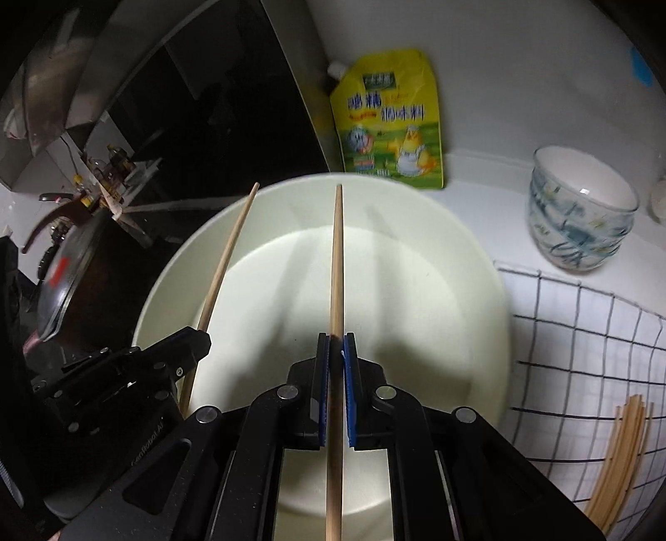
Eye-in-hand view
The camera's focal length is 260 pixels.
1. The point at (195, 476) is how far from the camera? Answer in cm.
4.1 centimeters
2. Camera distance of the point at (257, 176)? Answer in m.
0.318 meters
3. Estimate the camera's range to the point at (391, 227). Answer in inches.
8.7 inches
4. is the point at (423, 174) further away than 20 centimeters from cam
yep
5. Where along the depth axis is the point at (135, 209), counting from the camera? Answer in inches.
24.2 inches
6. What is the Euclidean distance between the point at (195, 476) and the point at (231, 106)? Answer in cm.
32.3 centimeters
